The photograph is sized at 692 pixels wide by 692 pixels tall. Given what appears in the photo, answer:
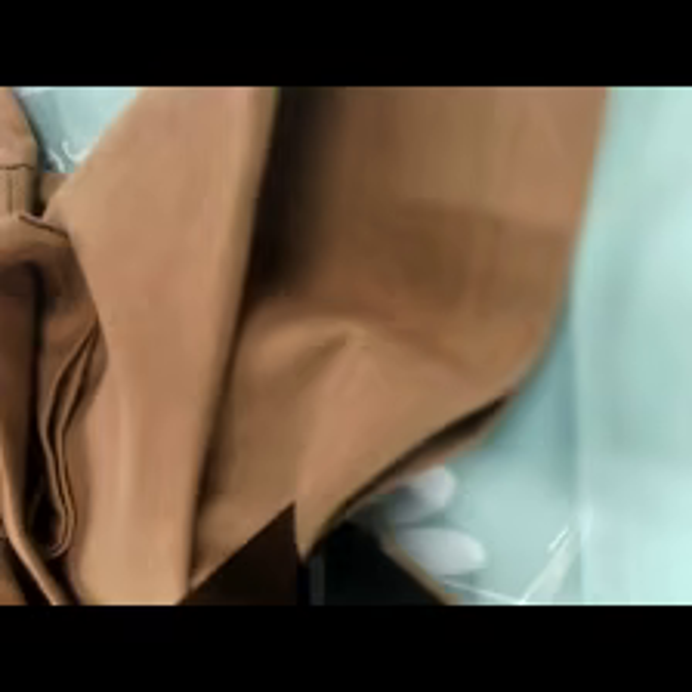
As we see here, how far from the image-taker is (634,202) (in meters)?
0.132

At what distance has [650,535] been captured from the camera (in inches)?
5.92

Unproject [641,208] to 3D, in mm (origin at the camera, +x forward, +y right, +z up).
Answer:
(132, 63, 33)

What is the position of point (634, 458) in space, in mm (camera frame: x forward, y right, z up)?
(147, 69, -15)

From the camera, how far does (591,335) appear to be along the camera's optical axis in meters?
0.145

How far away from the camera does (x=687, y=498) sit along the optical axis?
0.469 feet

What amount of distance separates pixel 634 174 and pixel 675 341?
0.105 ft

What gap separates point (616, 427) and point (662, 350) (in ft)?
0.064

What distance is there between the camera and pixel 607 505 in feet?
0.507

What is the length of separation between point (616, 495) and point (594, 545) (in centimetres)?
1.4

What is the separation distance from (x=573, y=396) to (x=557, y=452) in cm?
1.4

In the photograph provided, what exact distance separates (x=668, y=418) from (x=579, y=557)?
0.041m

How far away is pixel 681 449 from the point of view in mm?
140

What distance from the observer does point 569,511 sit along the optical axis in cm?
16.1

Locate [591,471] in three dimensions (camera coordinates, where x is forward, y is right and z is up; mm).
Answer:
(154, 63, -19)

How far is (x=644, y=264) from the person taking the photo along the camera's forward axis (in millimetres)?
134

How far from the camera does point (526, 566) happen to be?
172mm
